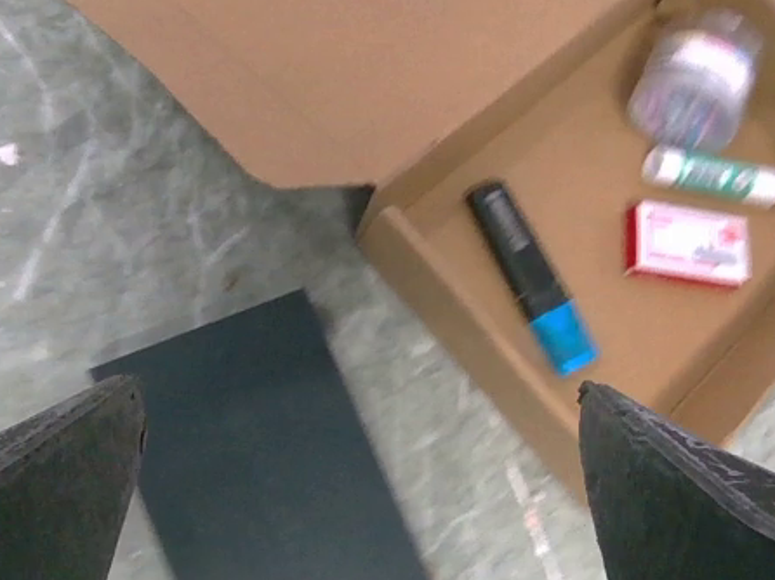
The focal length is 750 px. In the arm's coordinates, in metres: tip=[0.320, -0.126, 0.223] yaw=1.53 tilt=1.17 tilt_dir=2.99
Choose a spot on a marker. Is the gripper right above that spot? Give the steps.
Marker: pixel (551, 315)
Spot straight below the gripper: (262, 457)
Gap right in the picture ≈ 0.141 m
Gap up in the picture ≈ 0.076 m
Picture right, in the arm's axes = (cos(yaw), sin(yaw)) = (cos(1.53), sin(1.53)) = (0.041, 0.999)
Picture up, in the arm's axes = (-sin(yaw), cos(yaw)) = (-0.999, 0.041)
Move = gap right * picture right + gap up * picture up = 0.141 * (0.041, 0.999) + 0.076 * (-0.999, 0.041) = (-0.070, 0.144) m
Target = tip + move = (0.320, -0.126) + (-0.070, 0.144) = (0.250, 0.018) m
Distance to move = sqrt((-0.070)^2 + 0.144^2) = 0.160 m
Lined up (within 0.02 m)? 0.160 >= 0.02, so no
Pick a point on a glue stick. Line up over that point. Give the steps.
Glue stick: pixel (685, 171)
Spot straight below the gripper: (262, 457)
Gap right in the picture ≈ 0.225 m
Gap up in the picture ≈ 0.163 m
Picture right, in the arm's axes = (cos(yaw), sin(yaw)) = (cos(1.53), sin(1.53)) = (0.041, 0.999)
Picture up, in the arm's axes = (-sin(yaw), cos(yaw)) = (-0.999, 0.041)
Move = gap right * picture right + gap up * picture up = 0.225 * (0.041, 0.999) + 0.163 * (-0.999, 0.041) = (-0.154, 0.231) m
Target = tip + move = (0.320, -0.126) + (-0.154, 0.231) = (0.166, 0.105) m
Distance to move = sqrt((-0.154)^2 + 0.231^2) = 0.278 m
Lined up already (within 0.02 m)? 0.278 >= 0.02, so no
